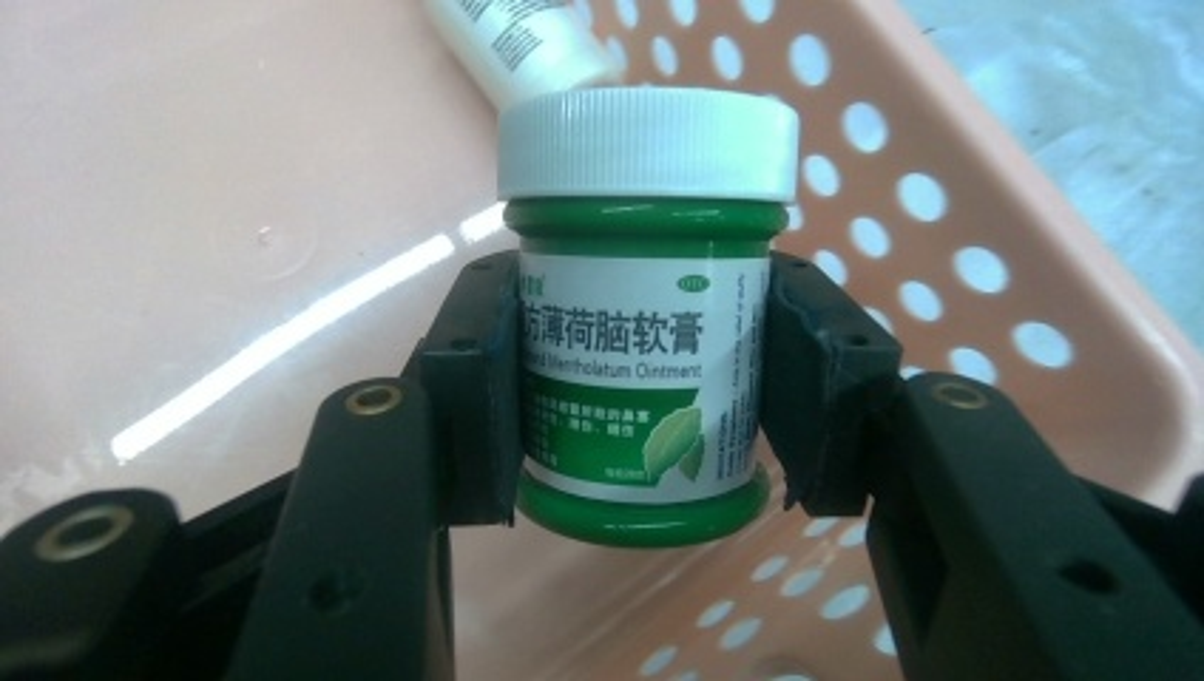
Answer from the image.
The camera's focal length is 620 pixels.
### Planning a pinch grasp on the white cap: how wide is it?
14 mm.

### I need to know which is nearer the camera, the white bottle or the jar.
The jar.

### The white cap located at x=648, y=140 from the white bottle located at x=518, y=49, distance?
79 mm.

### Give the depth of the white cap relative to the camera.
81 mm.

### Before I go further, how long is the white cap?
44 mm.

